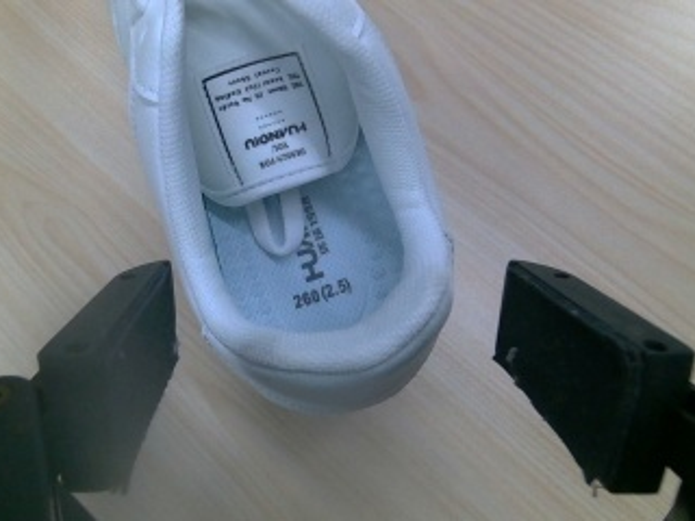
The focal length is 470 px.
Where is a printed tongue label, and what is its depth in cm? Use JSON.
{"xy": [261, 98], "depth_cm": 15.8}
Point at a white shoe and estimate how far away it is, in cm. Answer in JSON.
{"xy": [281, 142], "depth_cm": 15.7}
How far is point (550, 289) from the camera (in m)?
0.087
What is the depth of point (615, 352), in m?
0.070
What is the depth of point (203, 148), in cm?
16.2
